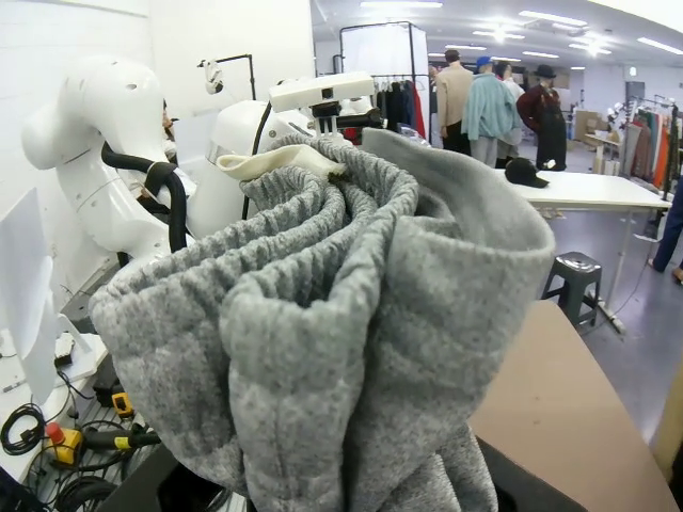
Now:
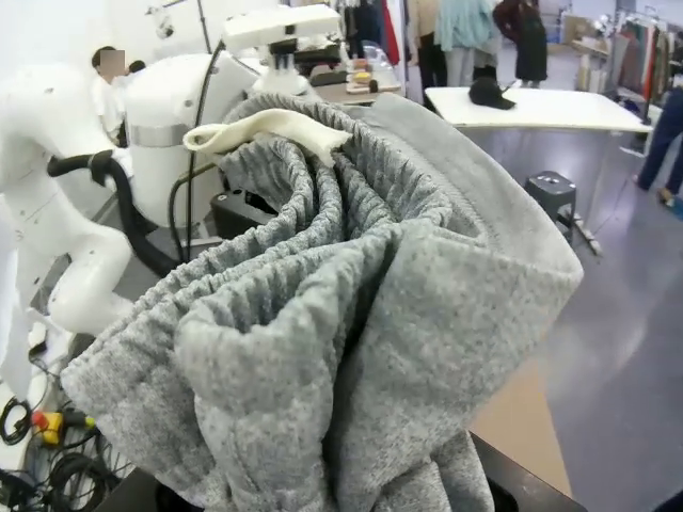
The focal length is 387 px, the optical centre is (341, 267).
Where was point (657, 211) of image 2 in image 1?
[673, 290]
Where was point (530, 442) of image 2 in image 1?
[625, 451]
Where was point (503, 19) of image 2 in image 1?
[525, 110]
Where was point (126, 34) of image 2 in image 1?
[167, 90]
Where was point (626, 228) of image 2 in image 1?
[646, 308]
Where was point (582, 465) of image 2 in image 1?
out of view
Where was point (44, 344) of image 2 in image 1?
[69, 357]
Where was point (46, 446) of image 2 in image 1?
[57, 465]
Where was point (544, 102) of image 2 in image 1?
[574, 182]
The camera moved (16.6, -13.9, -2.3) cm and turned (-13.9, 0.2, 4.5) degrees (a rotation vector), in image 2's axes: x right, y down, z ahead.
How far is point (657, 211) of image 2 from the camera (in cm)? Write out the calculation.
Same point in image 1: (673, 290)
Lens distortion: too large to triangulate
Estimated depth ≈ 227.3 cm
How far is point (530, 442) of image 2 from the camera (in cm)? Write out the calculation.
Same point in image 1: (625, 451)
Lens distortion: too large to triangulate
Estimated depth ≈ 52.5 cm
